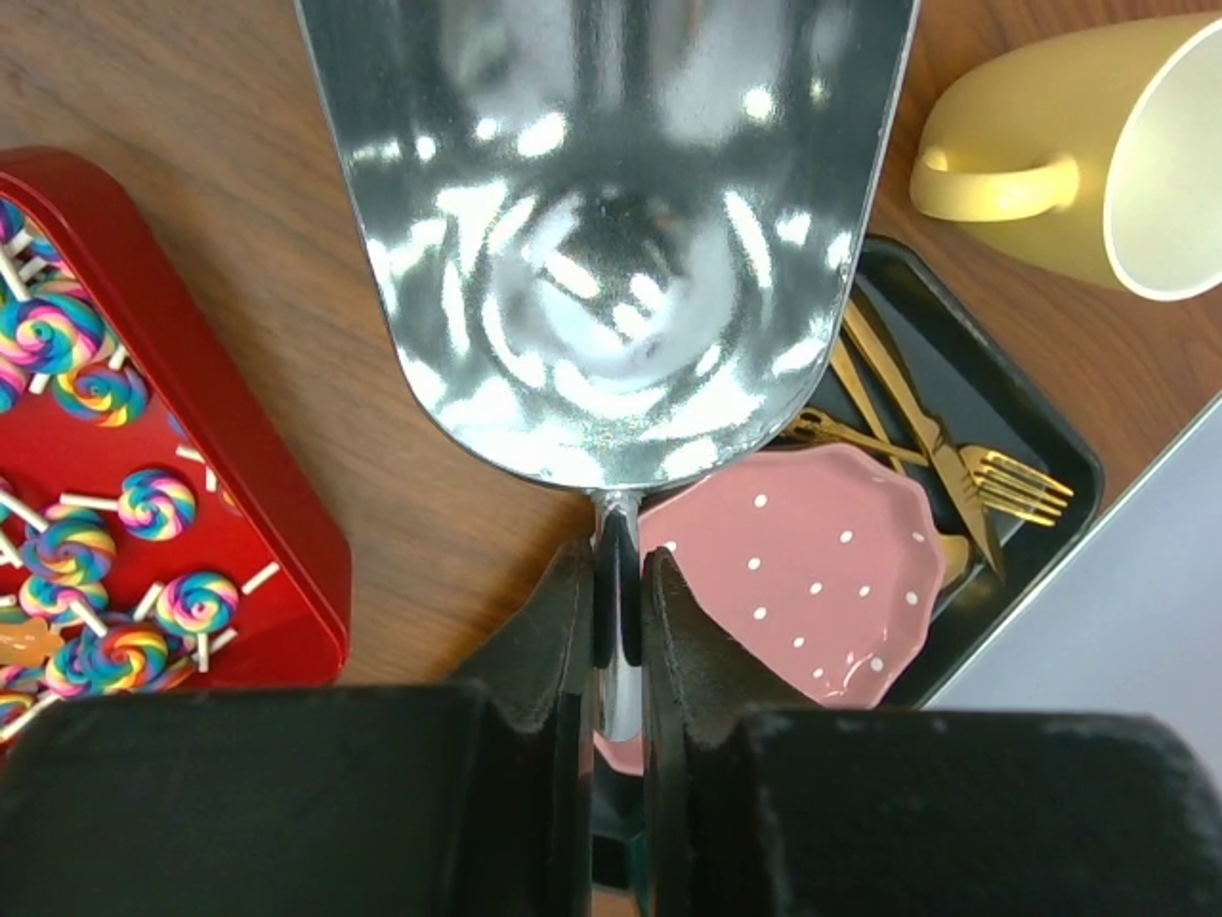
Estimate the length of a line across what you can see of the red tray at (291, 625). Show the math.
Physical span ≈ 8.6 cm
Opposite edges: (29, 502), (236, 371)
Span in pixels = √((236 − 29)² + (502 − 371)²) = 245 px
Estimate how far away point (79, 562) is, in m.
0.26
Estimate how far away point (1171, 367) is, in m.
0.40
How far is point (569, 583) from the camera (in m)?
0.12
